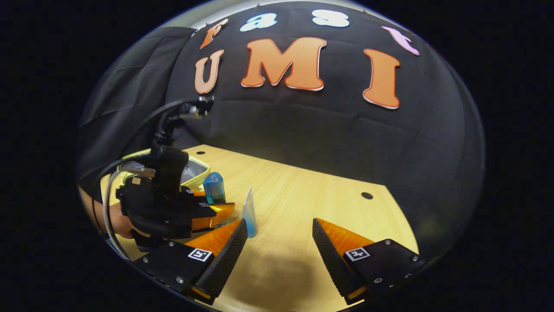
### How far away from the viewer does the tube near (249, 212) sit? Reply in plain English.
Roughly 0.227 m.

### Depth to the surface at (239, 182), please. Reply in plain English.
Roughly 0.467 m.

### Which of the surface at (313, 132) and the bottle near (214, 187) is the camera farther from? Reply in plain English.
The surface at (313, 132), by depth.

